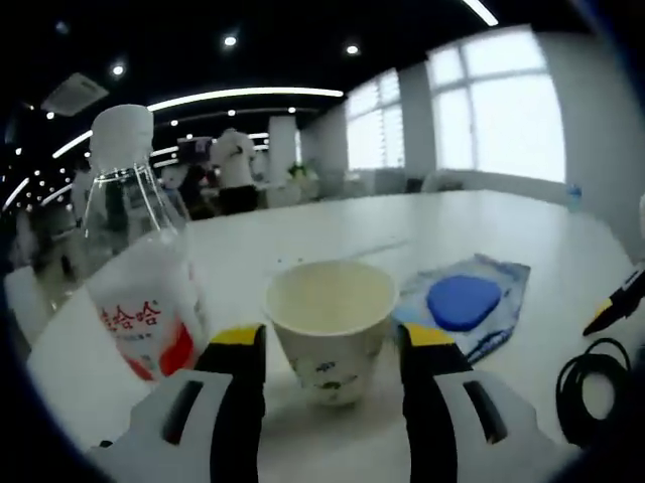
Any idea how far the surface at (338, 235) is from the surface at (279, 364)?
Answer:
roughly 33.3 cm
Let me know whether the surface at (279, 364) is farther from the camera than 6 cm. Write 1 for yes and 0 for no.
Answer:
1
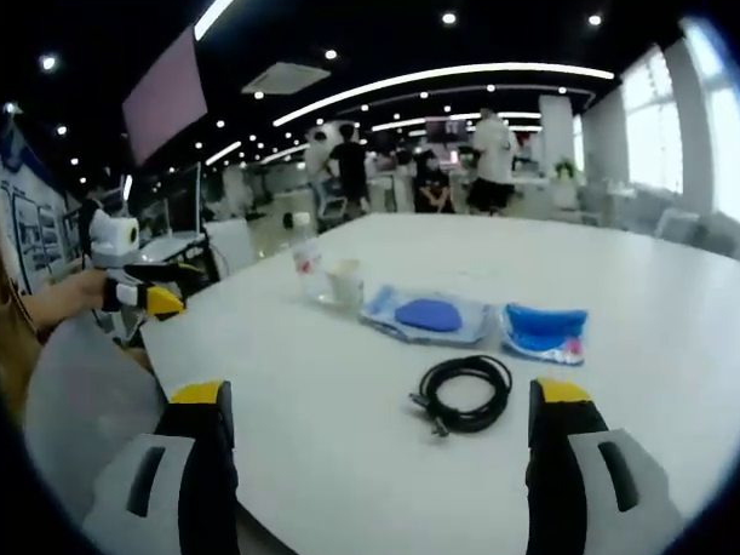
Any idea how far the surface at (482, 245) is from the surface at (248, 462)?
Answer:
roughly 72.4 cm
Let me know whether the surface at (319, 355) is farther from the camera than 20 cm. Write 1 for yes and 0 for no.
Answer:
1
